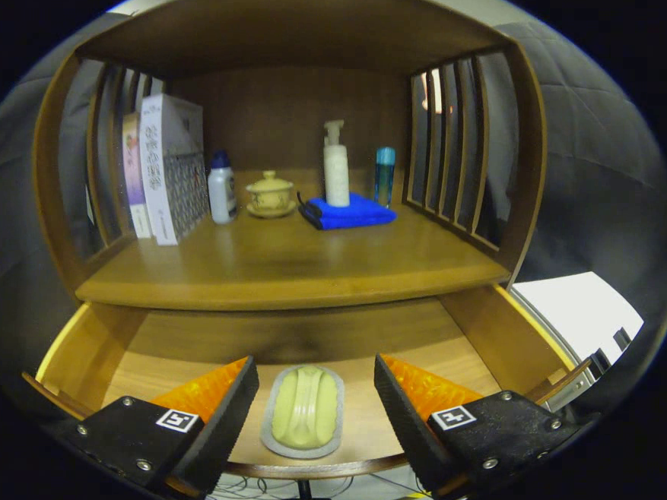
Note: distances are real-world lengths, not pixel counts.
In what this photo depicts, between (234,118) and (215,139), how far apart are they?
0.063 meters

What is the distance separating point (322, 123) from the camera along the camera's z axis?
0.446m

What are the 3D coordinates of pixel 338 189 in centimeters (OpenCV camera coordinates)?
(0.9, -12.3, 43.1)

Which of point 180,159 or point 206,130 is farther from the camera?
point 206,130

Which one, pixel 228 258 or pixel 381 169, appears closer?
pixel 228 258

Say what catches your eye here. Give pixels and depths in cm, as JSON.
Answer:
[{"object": "drawer", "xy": [139, 352], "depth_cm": 22.5}, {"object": "soap dish", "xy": [304, 412], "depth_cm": 16.0}, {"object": "countertop", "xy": [291, 264], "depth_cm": 25.9}]

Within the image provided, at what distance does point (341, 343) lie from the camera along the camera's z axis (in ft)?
0.949

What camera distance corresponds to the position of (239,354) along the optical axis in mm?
256

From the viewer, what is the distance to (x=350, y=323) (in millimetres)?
325

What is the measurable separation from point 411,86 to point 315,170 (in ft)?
1.046

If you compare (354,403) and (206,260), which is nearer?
(354,403)

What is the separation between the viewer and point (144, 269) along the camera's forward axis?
0.748 ft

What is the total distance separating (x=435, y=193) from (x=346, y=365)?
0.370m

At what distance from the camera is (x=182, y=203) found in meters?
0.309

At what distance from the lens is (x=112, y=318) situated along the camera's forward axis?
0.209m

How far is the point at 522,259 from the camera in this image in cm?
24.1

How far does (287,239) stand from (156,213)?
0.187 metres

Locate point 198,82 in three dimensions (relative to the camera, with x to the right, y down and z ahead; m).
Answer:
(-0.265, -0.404, 0.339)
